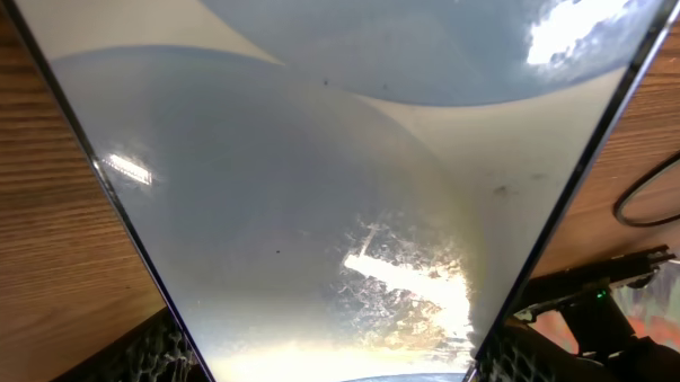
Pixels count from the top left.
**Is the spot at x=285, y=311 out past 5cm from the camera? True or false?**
True

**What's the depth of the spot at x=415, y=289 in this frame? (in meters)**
I'd say 0.073m.

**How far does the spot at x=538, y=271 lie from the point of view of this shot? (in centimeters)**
Roughly 39.4cm.

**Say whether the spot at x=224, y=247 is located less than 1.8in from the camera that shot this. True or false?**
False

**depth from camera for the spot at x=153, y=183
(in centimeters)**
Approximately 6.2cm.

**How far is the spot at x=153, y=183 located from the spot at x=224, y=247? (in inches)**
Roughly 0.7in in a straight line.

